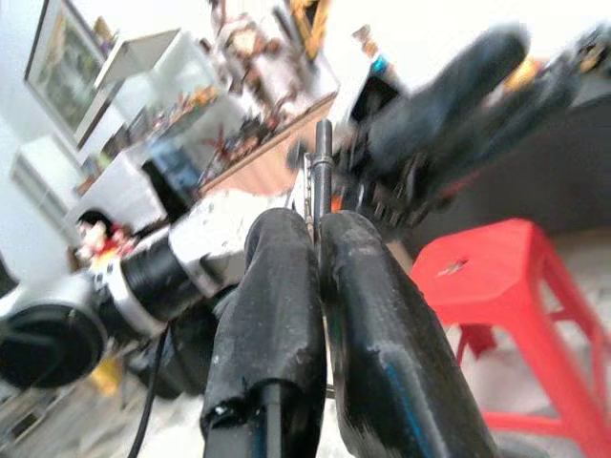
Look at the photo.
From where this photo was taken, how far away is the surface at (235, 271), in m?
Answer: Approx. 0.275 meters.
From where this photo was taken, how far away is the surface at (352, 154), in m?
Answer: Approx. 0.164 meters.
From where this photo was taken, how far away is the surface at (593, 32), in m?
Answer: Approx. 0.982 meters.
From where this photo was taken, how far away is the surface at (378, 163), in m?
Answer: Approx. 0.160 meters.
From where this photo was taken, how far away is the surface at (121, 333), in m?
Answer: Approx. 0.276 meters.
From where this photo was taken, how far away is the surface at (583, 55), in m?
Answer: Approx. 0.936 meters.
